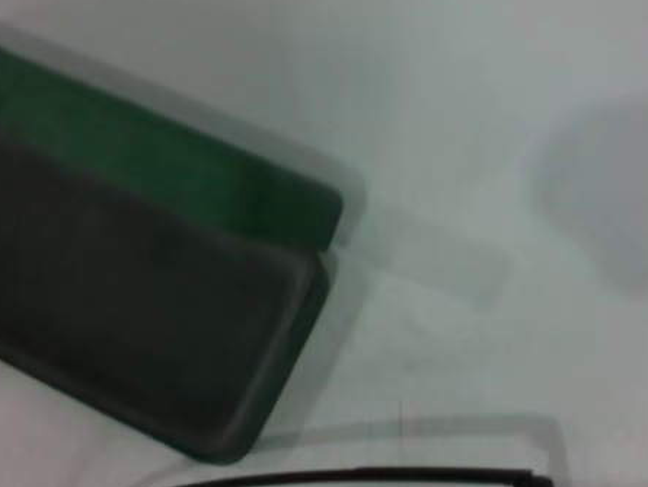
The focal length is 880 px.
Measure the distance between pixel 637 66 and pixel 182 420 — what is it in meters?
0.176

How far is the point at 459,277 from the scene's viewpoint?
26.5cm

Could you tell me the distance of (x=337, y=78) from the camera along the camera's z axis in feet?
0.959

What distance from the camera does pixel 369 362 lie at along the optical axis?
10.36 inches

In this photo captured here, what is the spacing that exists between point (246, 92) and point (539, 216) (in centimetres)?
10.5

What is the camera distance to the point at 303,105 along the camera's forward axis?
292 millimetres

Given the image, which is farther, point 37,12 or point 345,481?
point 37,12

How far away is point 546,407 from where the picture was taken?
9.83 inches

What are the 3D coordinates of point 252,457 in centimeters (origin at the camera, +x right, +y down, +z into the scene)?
(-2.1, 6.4, 26.2)

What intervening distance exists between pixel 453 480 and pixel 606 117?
4.72 inches

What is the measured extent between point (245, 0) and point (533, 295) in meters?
0.140

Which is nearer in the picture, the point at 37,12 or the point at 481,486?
the point at 481,486

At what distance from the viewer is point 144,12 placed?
12.34 inches

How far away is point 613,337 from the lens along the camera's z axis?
252mm

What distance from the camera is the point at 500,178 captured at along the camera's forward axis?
272 mm

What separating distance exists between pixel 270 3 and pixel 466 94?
0.075m

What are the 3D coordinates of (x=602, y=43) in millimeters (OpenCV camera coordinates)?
(87, -63, 278)

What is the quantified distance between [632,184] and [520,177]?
33 millimetres

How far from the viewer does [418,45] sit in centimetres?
29.0

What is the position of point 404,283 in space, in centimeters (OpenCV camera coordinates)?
(2.4, 1.2, 26.8)
